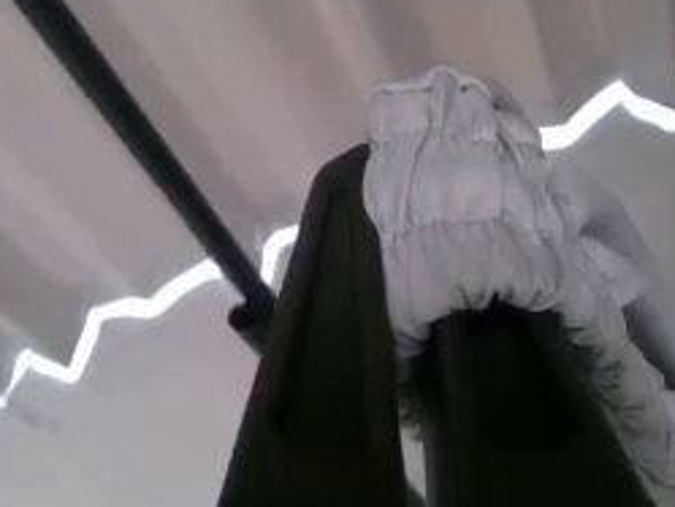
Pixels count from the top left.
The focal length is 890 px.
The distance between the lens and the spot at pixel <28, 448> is 62.9 inches.
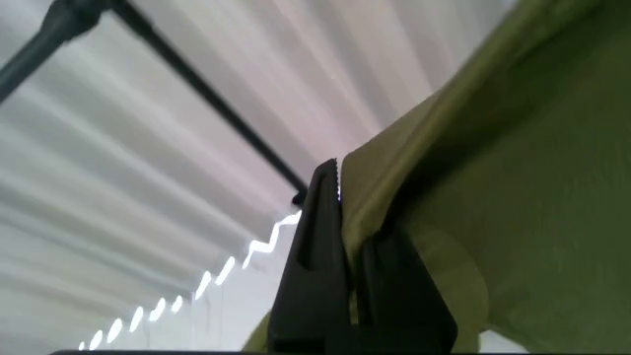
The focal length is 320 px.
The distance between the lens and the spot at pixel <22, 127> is 40.6 inches.
